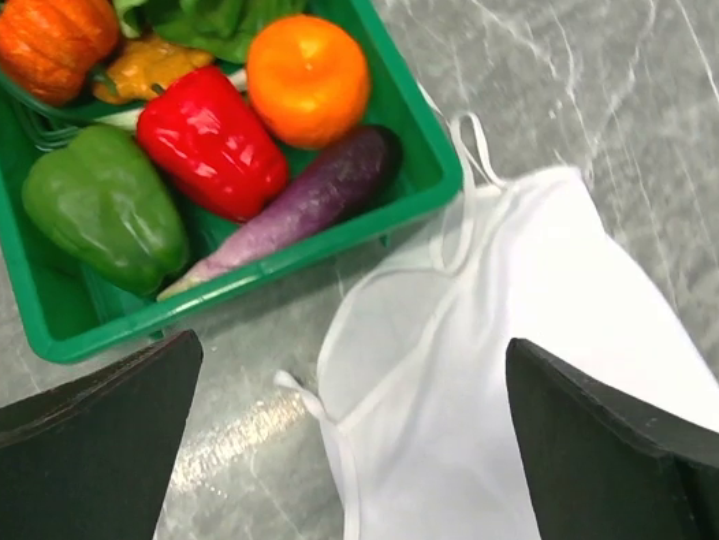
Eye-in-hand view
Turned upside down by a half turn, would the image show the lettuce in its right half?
yes
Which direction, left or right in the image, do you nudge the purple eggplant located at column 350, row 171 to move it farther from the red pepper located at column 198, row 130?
right
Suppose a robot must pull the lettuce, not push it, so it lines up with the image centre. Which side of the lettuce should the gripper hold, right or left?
right
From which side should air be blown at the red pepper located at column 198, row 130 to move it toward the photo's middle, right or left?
left
